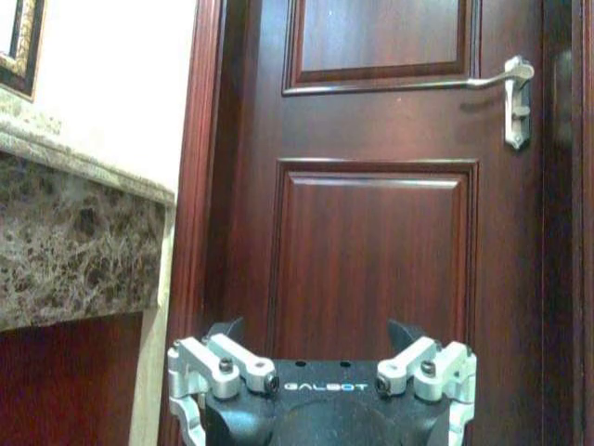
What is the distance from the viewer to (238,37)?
0.765 metres

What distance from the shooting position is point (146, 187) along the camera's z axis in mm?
588

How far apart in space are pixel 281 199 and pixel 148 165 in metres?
0.320

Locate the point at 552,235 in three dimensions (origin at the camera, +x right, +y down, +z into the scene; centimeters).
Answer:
(46.2, 1.3, 55.9)

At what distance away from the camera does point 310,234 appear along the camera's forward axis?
0.716m

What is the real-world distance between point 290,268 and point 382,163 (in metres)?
0.280

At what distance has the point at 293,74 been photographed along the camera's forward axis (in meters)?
0.764

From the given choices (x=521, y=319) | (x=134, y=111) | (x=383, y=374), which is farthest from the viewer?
(x=134, y=111)

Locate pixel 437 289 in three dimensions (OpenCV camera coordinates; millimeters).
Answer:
(284, 100, 638)

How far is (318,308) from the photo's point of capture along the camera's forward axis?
2.283 feet

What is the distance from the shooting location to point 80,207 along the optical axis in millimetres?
495

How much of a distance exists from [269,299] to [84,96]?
0.646 m

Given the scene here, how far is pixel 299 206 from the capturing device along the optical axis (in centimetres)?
72.8

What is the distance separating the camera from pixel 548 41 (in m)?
0.605

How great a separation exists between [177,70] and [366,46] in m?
0.462

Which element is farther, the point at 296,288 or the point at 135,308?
the point at 296,288

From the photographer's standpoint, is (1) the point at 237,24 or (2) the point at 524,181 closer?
(2) the point at 524,181

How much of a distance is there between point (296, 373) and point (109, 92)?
0.883 m

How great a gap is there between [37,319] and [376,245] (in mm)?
608

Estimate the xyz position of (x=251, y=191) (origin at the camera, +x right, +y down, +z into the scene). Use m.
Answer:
(-0.128, -0.065, 0.759)

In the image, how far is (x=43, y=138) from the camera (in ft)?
1.348

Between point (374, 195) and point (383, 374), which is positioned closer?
point (383, 374)

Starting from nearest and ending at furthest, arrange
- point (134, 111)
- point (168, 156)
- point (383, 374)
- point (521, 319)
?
point (383, 374), point (521, 319), point (168, 156), point (134, 111)
